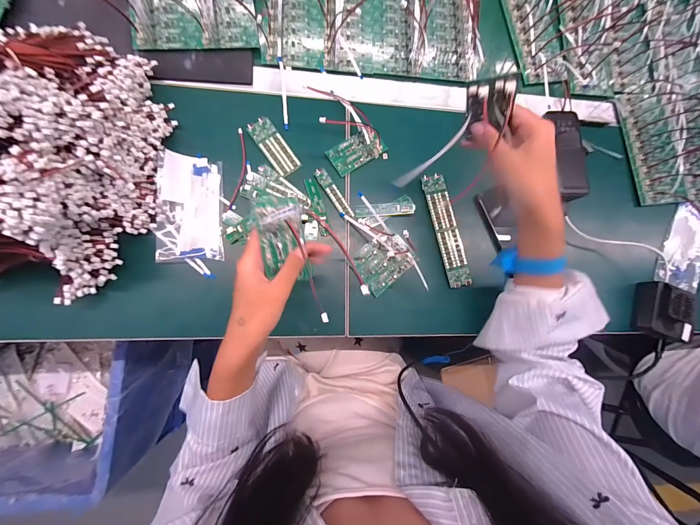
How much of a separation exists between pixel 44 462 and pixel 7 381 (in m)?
0.186

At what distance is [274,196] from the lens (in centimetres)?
40.9

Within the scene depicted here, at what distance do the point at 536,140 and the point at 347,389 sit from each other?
436 mm

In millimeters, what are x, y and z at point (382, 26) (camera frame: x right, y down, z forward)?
(50, -368, 472)

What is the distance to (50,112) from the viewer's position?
277 millimetres

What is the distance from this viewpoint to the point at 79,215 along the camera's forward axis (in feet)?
1.046

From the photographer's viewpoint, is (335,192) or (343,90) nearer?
(335,192)

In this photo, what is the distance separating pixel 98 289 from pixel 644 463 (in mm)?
1522

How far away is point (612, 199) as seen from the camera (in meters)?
0.501

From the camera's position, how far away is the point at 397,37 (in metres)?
0.472

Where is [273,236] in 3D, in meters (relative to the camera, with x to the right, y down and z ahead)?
(-0.074, -0.025, 0.292)

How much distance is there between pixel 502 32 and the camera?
515 millimetres

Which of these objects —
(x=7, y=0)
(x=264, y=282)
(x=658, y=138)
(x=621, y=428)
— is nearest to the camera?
(x=264, y=282)

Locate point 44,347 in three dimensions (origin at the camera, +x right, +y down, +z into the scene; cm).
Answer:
(-61.3, 17.1, 60.7)

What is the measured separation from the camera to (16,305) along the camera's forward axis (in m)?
0.367

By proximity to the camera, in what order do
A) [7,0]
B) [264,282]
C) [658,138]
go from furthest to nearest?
[658,138]
[7,0]
[264,282]

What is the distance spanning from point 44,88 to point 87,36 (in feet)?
0.388

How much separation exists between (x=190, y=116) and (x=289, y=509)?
467 mm

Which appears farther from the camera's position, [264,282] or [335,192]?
[335,192]

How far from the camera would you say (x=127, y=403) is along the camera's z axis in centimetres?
51.4

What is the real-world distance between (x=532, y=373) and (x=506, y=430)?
69 mm

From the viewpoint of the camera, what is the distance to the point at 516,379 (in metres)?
0.341

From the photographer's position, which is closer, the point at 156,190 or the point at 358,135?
the point at 156,190
